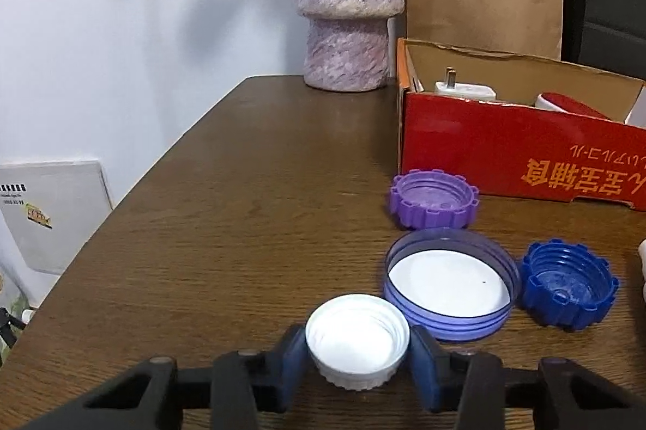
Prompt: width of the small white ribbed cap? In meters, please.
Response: ~0.039 metres

